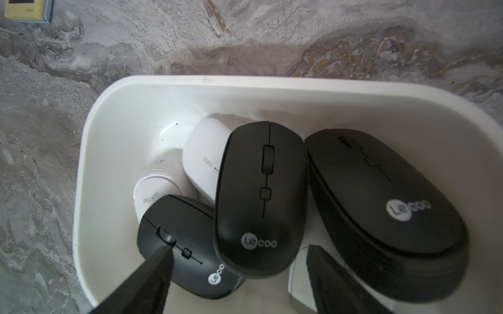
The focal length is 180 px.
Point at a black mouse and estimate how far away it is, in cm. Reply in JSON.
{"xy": [261, 200], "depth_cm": 10.0}
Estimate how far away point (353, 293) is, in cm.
6.5
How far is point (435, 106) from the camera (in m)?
0.083
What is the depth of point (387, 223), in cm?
7.6
